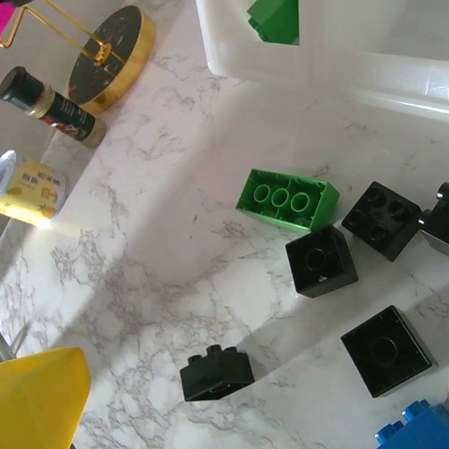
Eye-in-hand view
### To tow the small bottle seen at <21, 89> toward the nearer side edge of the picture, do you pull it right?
No.

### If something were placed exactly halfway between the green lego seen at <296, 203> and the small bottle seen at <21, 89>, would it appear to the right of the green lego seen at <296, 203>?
No.

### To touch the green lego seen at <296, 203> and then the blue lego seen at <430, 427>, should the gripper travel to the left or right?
Right.

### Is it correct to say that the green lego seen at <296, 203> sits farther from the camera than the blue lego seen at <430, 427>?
Yes.

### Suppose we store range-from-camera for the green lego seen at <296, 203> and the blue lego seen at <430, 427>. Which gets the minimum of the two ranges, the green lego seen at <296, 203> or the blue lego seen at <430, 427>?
The blue lego.

